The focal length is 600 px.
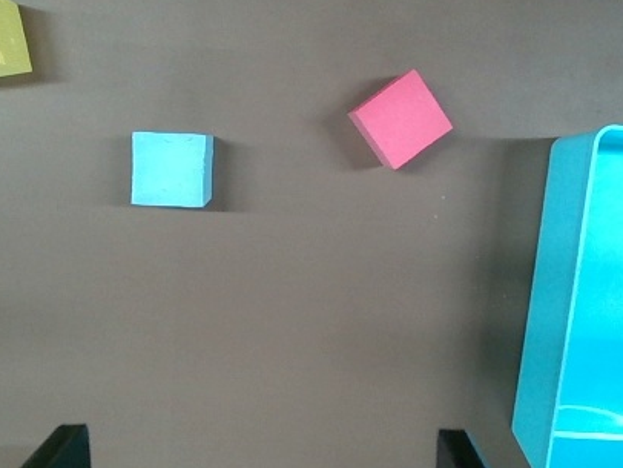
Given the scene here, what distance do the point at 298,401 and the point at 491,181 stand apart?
285 millimetres

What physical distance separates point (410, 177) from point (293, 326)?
182mm

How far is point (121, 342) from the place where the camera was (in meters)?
0.58

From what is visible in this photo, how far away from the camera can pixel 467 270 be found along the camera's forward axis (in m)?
0.58

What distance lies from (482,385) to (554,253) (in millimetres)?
158

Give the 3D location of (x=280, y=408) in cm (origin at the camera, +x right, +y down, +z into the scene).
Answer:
(-3.1, 17.4, 59.3)

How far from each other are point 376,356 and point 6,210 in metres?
0.38

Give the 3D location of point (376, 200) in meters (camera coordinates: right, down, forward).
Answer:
(0.061, -0.032, 0.563)

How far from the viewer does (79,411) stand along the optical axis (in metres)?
0.58

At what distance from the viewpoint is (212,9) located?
528 millimetres

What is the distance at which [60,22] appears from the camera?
0.53m

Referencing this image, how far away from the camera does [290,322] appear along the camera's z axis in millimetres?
579

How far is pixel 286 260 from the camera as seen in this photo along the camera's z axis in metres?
0.57

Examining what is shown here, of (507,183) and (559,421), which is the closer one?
(507,183)

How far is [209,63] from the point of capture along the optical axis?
1.759 ft

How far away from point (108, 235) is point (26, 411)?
0.20 m

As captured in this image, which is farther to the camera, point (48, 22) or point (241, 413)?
point (241, 413)

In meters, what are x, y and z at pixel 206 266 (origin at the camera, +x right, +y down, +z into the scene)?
(-0.100, 0.031, 0.567)

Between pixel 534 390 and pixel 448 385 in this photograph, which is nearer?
pixel 534 390

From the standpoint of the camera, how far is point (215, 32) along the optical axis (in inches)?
20.94

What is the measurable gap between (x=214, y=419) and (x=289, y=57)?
35.8 cm
